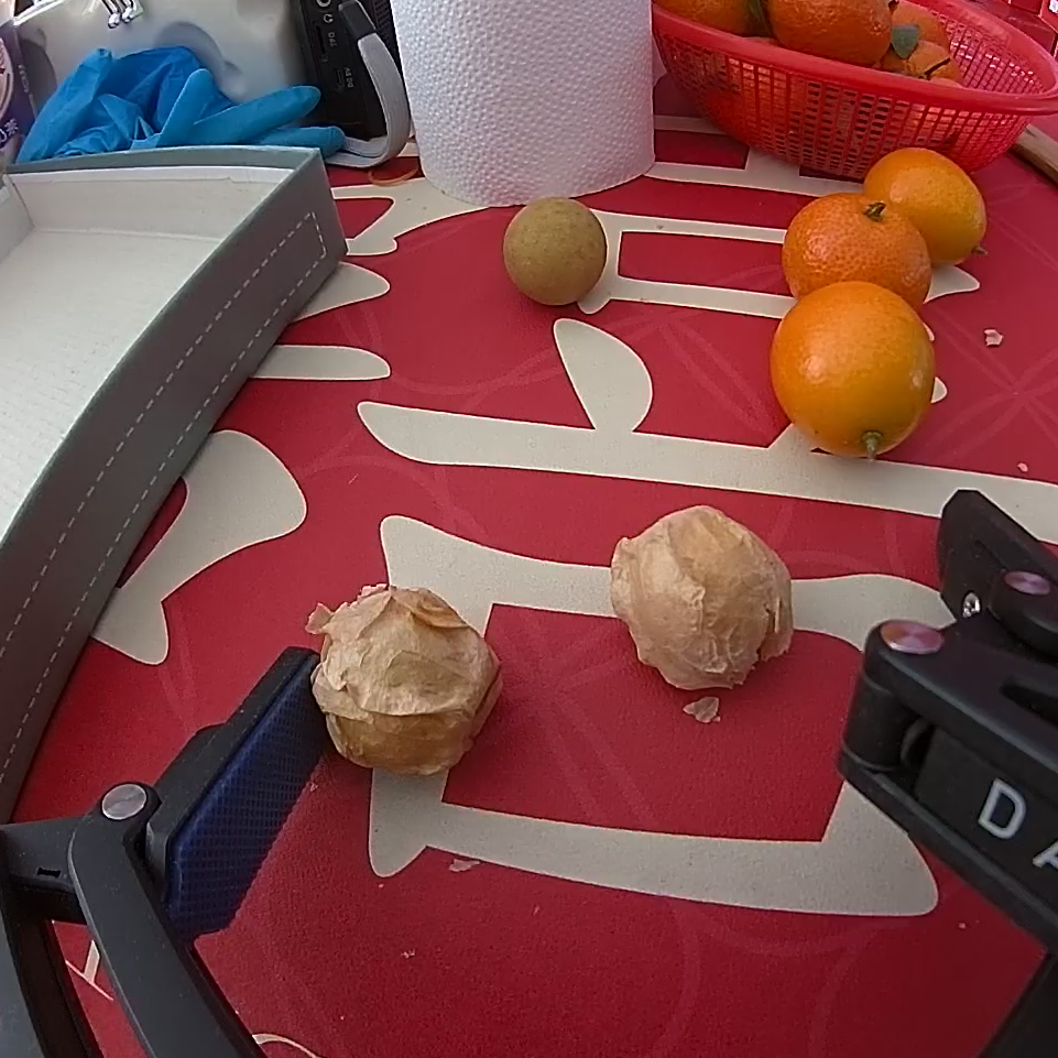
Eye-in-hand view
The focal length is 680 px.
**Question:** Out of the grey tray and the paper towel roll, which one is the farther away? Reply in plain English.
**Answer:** The paper towel roll, it's more distant.

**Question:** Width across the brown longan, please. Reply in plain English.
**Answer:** Best guess: 1.0 inches.

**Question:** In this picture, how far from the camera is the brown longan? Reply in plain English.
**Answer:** Roughly 6.0 inches from the viewpoint.

